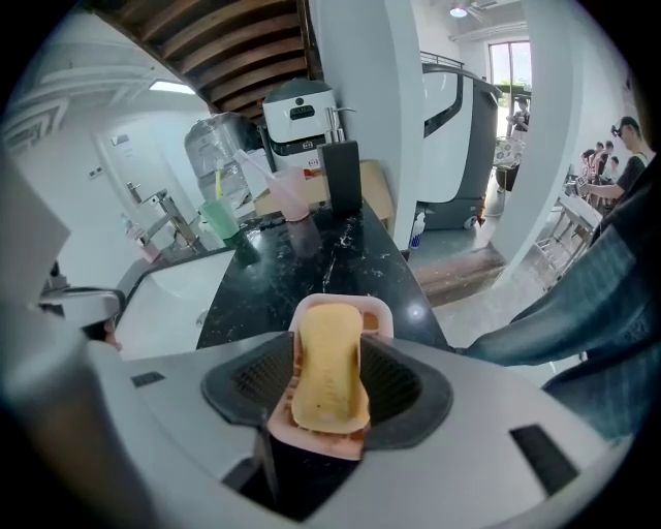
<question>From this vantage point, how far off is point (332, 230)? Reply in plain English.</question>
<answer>Roughly 10.8 inches.</answer>
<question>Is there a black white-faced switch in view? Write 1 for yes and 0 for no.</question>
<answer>0</answer>
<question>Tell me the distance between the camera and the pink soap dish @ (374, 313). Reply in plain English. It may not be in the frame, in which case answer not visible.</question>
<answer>5.2 inches from the camera.</answer>
